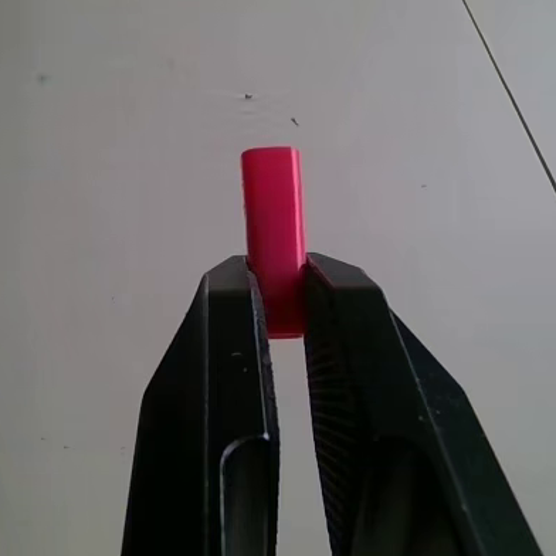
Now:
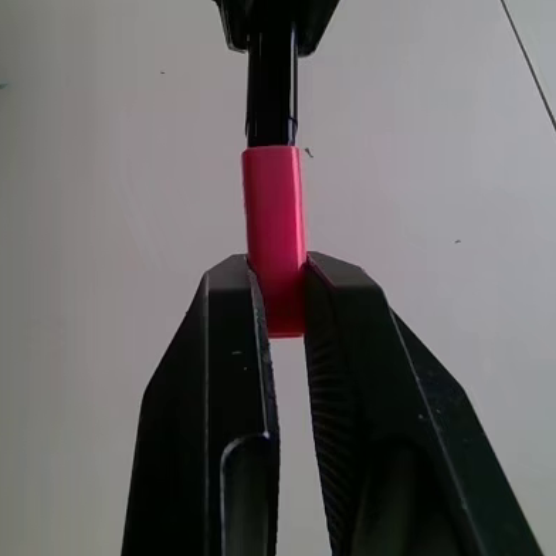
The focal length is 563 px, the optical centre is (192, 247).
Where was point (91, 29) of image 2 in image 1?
[101, 33]
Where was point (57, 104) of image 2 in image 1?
[76, 93]
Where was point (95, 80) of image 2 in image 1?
[106, 73]
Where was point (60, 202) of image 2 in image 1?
[81, 167]
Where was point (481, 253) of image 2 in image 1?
[436, 198]
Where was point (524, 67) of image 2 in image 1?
[474, 47]
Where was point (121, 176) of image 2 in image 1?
[130, 147]
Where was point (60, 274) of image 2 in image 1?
[84, 221]
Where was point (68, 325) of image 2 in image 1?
[92, 259]
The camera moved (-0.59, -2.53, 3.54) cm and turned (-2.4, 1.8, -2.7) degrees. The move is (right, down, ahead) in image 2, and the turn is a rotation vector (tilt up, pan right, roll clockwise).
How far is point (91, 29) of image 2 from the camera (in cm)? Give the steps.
Match in image 1: (101, 33)
Lens distortion: small
Corrected for the turn = (101, 33) rotated by (2.4, -1.8, 2.7) degrees = (92, 0)
Shift in y = 0 - 29 = -29 px
Pixels from centre = 0 - 247 = -247 px
Depth = (focal length * move down - pixels from centre * move ahead) / shift = (563 * (-2.53) - (-247) * 3.54) / (-29) = (-1424.39 - (-874.38)) / (-29) = -550.01 / (-29) = 19.0 cm
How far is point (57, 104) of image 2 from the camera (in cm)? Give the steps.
Match in image 1: (76, 93)
Lens distortion: small
Corrected for the turn = (76, 93) rotated by (2.4, -1.8, 2.7) degrees = (64, 60)
Shift in y = 60 - 104 = -44 px
Pixels from centre = 60 - 247 = -187 px
Depth = (focal length * move down - pixels from centre * move ahead) / shift = (563 * (-2.53) - (-187) * 3.54) / (-44) = (-1424.39 - (-661.98)) / (-44) = -762.41 / (-44) = 17.3 cm
